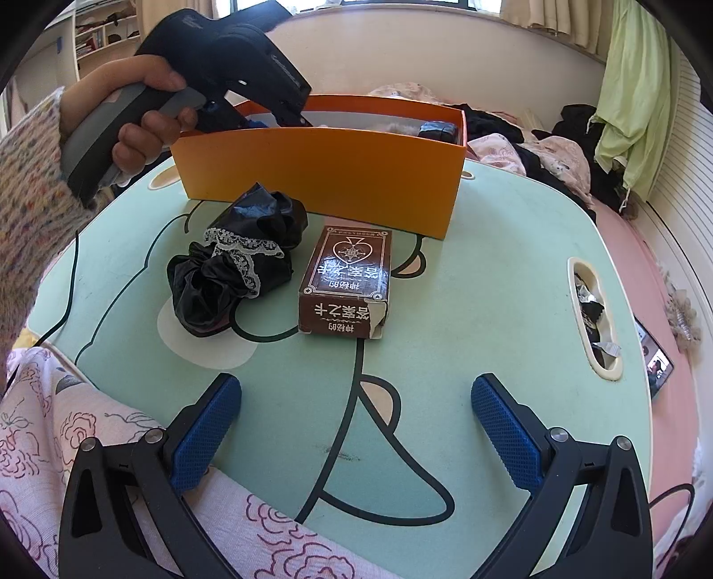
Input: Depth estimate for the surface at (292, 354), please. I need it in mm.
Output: 124
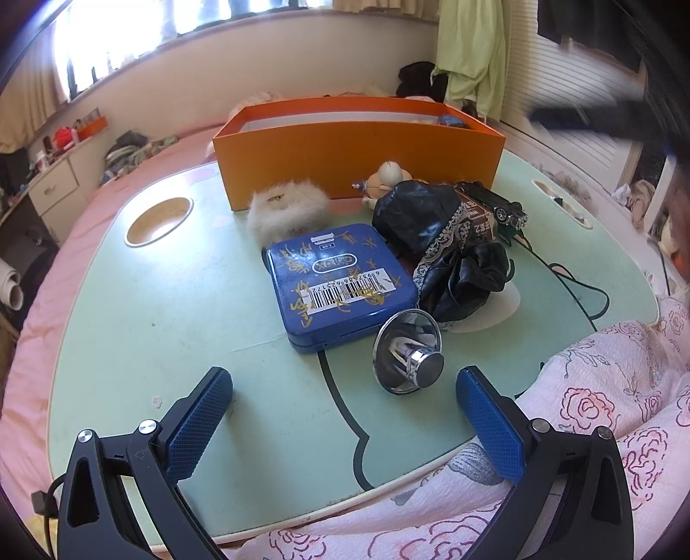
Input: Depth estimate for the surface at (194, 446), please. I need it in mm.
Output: 67
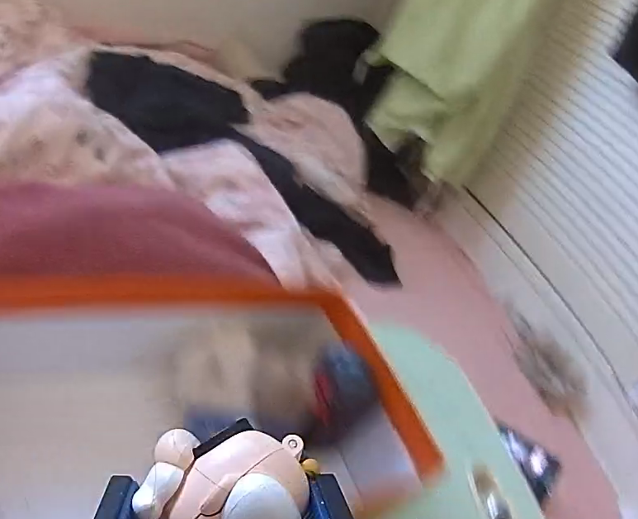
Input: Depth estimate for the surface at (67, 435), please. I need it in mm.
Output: 212
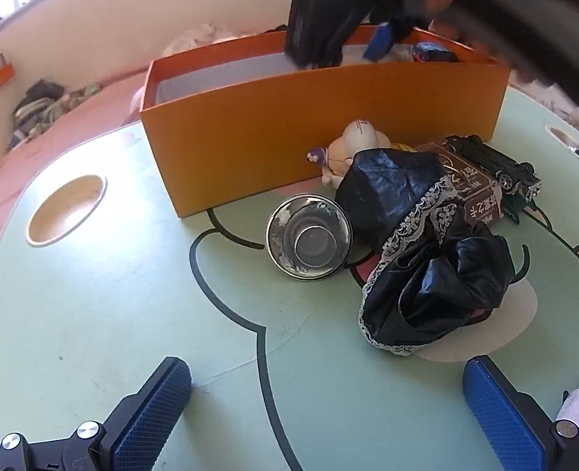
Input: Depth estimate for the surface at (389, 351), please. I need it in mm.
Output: 111
